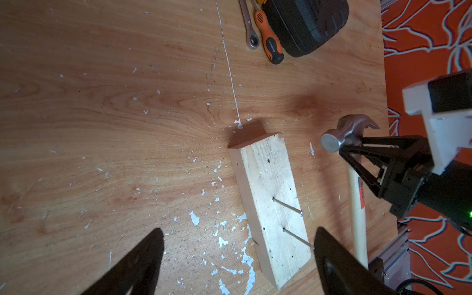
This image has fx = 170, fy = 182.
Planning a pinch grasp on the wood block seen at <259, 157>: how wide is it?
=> roughly 8.5 centimetres
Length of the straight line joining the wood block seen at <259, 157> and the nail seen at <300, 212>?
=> roughly 8.0 centimetres
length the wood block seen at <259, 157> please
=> roughly 20.4 centimetres
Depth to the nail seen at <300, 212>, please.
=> roughly 19.4 centimetres
